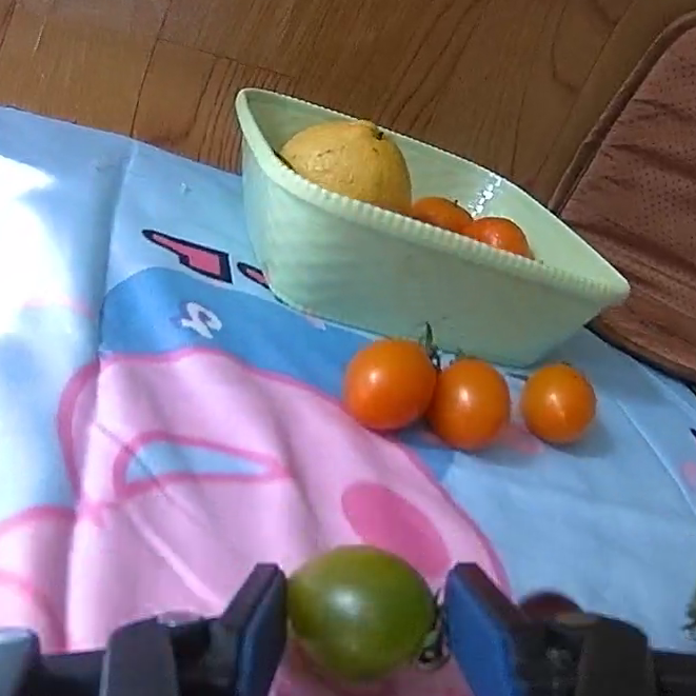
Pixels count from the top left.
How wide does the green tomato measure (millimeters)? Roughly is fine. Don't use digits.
twenty-eight millimetres
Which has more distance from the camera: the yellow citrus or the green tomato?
the yellow citrus
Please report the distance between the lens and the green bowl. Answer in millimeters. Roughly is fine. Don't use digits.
two hundred ninety millimetres
